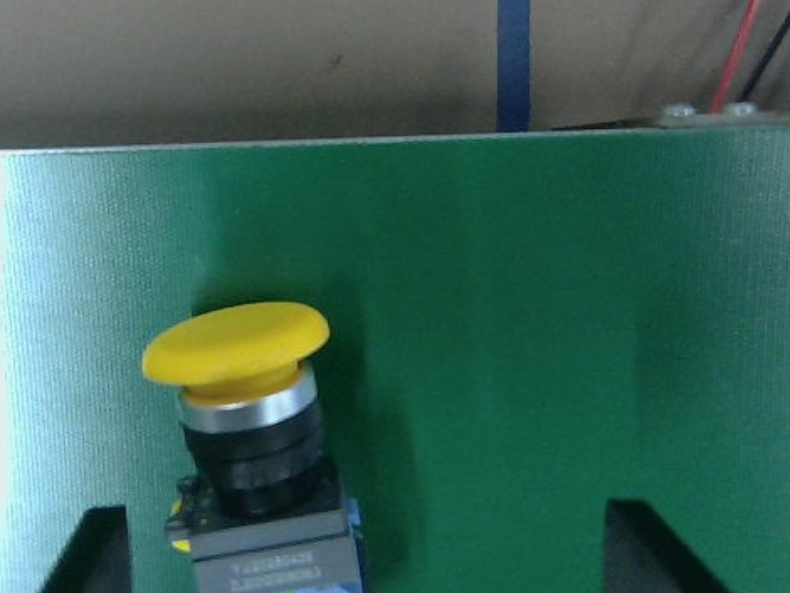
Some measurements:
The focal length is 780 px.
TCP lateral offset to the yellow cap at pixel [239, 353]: left: 0.025 metres
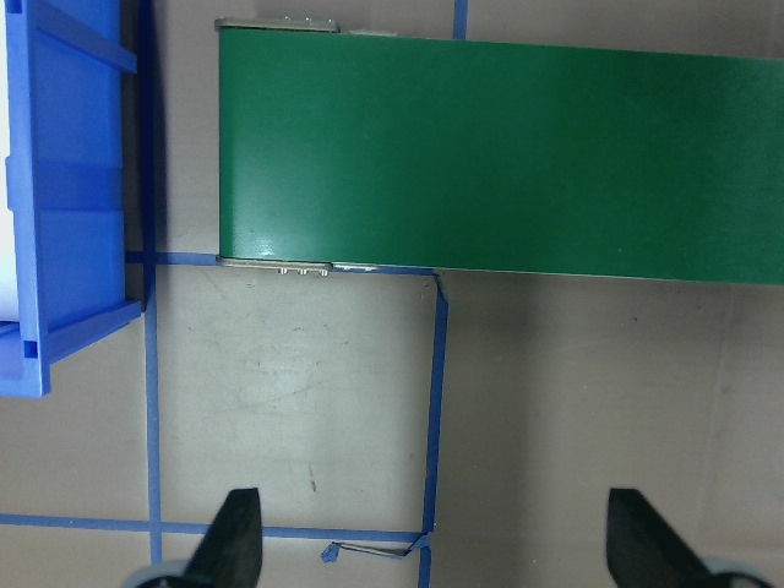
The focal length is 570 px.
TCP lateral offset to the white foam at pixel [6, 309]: left: 0.314 metres
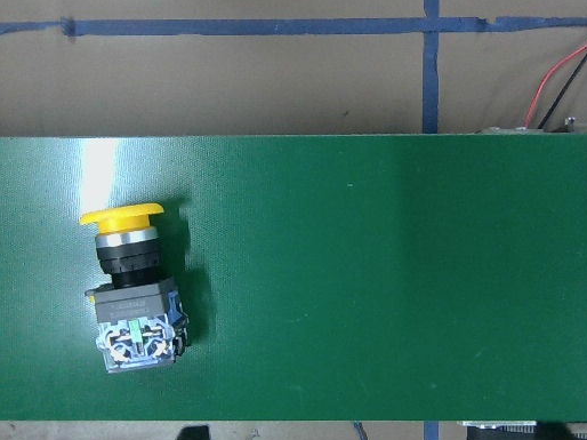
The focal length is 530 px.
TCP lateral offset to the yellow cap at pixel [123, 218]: left: 0.113 metres
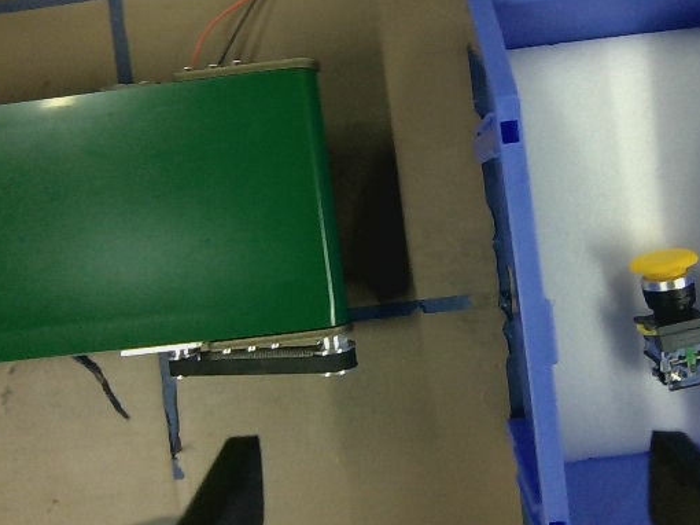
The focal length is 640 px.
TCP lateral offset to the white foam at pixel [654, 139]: right: 0.142 metres
